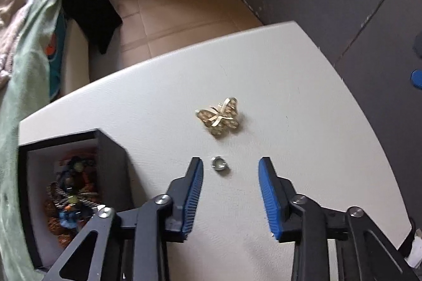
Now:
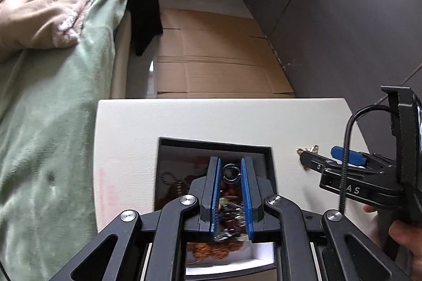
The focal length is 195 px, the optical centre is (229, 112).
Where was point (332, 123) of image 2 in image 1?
[272, 57]
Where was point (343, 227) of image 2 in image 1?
on the gripper
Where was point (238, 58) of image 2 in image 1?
[204, 19]
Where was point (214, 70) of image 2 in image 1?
[179, 39]
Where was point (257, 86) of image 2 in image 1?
hidden
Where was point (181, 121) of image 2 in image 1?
[66, 117]
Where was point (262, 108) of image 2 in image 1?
[149, 70]
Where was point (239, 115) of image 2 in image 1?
[120, 89]
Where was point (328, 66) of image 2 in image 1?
out of view
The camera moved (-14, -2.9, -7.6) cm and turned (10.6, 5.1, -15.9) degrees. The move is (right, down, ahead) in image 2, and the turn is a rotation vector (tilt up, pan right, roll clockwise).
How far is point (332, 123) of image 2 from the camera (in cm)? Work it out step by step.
In image 1: (272, 57)
Lens distortion: too large to triangulate
Estimated depth ~ 30.8 cm
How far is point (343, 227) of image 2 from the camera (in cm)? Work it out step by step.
In image 1: it moves with the camera, so can't triangulate
Estimated depth ~ 5.6 cm
